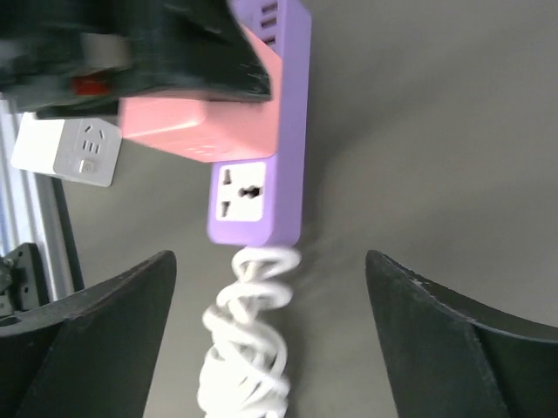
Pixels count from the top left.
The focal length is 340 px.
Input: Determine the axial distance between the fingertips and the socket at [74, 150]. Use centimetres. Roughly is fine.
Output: 15 centimetres
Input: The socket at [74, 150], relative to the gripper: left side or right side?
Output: left
